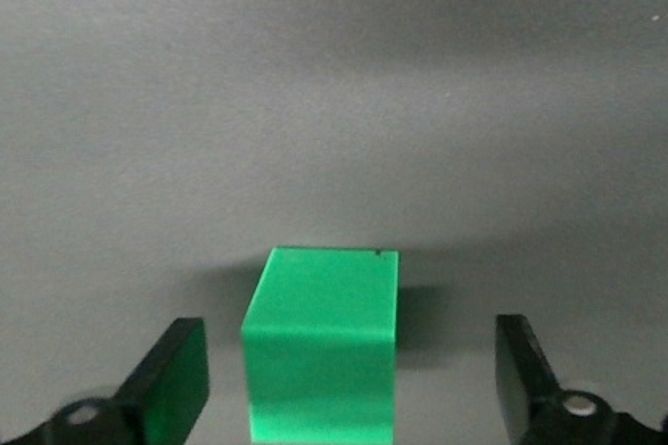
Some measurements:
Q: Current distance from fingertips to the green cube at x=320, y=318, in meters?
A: 0.034
